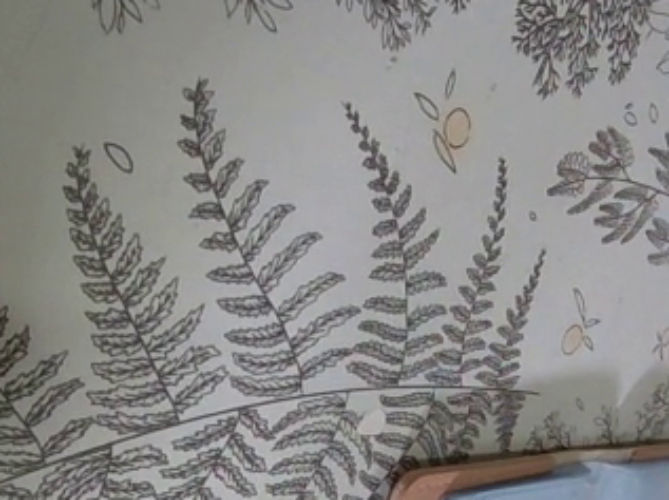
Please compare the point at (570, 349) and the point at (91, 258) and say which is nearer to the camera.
The point at (91, 258)

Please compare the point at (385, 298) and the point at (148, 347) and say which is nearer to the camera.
The point at (148, 347)

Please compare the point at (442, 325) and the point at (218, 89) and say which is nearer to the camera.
The point at (218, 89)

